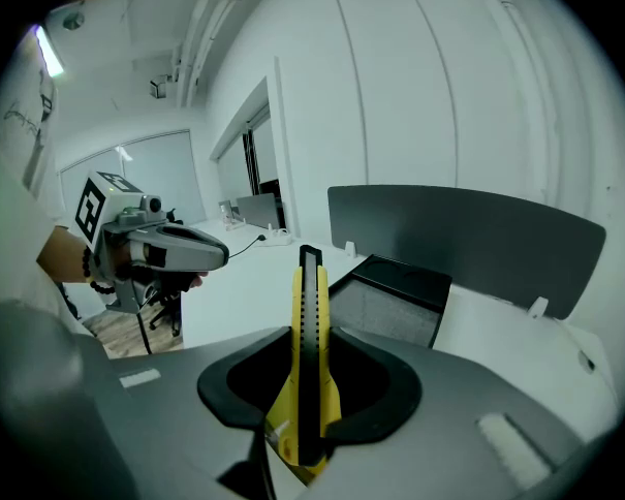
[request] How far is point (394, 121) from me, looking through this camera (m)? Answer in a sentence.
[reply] The range from the camera to point (394, 121) is 0.387 metres.
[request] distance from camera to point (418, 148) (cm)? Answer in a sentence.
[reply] From where the picture was taken, point (418, 148) is about 37.3 centimetres away.
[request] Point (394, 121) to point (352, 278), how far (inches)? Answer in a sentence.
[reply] Point (394, 121) and point (352, 278) are 20.1 inches apart.
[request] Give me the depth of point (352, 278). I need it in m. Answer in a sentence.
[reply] From where the picture was taken, point (352, 278) is about 0.342 metres away.
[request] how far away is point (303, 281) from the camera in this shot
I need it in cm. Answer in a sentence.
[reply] The camera is separated from point (303, 281) by 11.8 centimetres.
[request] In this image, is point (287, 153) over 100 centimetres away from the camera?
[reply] No.
